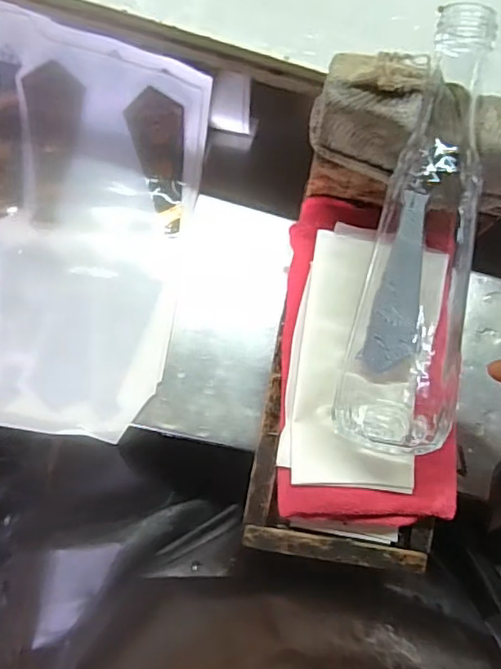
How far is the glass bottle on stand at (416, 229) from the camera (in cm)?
31.3
